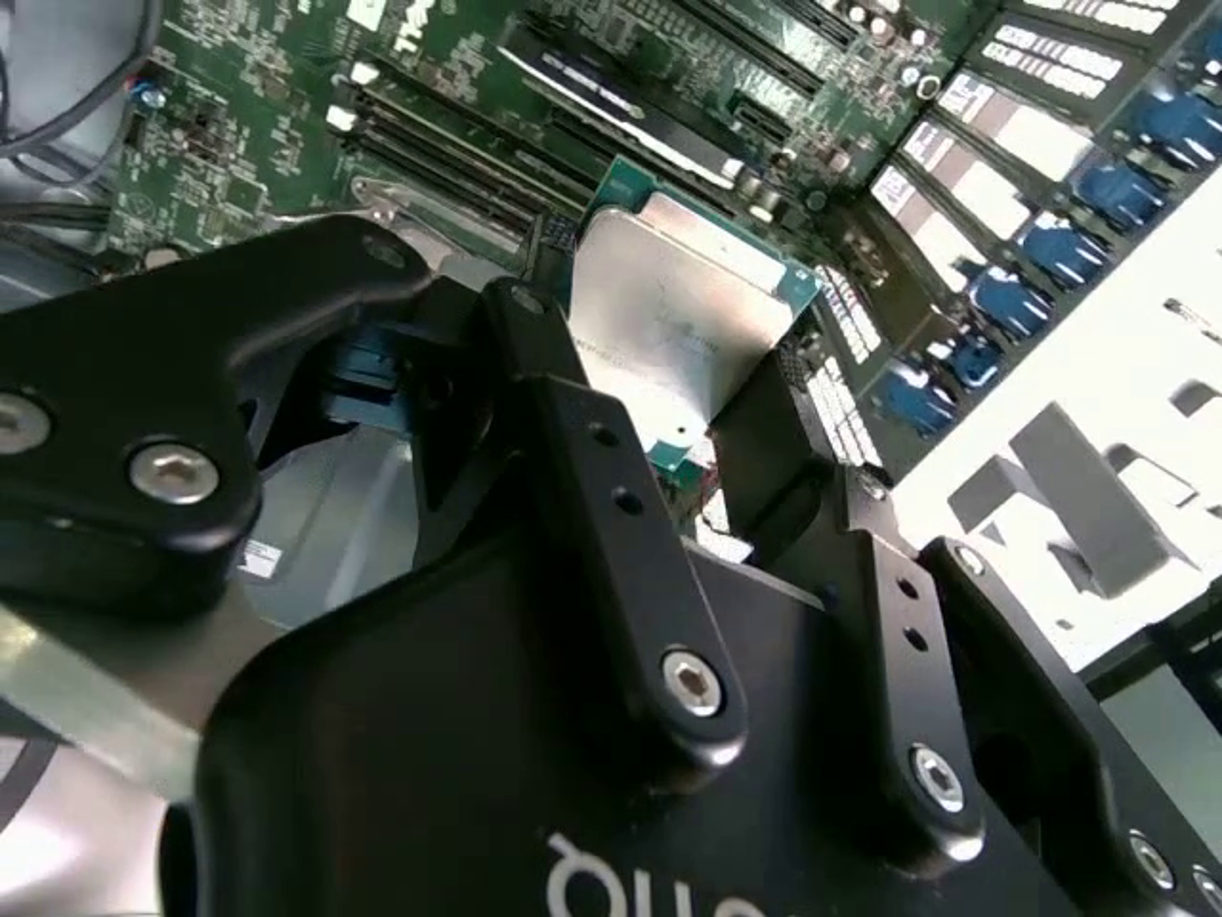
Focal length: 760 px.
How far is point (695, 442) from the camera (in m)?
0.168
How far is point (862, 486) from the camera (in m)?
0.128
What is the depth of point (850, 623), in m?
0.095
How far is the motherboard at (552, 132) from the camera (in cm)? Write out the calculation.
Real size ≈ 32.6 cm
Endpoints: (130, 132), (904, 132)
Size in the image = 904 − 130 = 774 px
Distance from the camera = focal length × real size / size in the image = 760 × 32.6 / 774 = 32.0 cm
